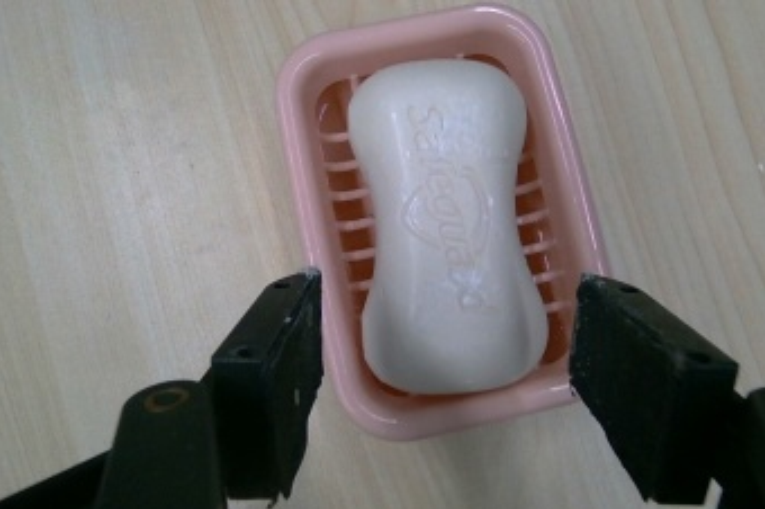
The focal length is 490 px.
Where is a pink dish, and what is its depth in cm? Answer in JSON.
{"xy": [489, 34], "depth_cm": 14.9}
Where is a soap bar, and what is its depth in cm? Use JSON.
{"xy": [455, 325], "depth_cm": 12.3}
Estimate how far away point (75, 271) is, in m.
0.17
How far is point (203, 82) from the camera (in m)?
0.18
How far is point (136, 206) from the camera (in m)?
0.17
